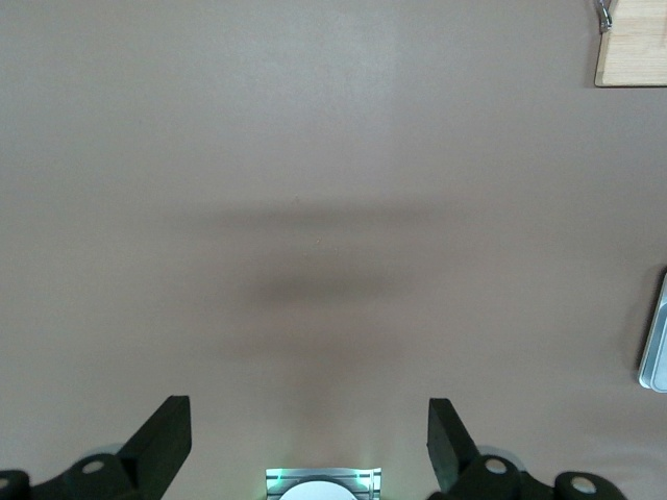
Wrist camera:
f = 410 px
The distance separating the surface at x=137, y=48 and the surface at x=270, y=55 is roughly 6.1 inches.
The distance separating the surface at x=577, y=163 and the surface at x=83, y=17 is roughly 24.7 inches.
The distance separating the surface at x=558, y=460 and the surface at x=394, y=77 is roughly 26.7 inches.
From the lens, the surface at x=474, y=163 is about 20.6 inches away.
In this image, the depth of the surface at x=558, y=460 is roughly 27.0 inches.
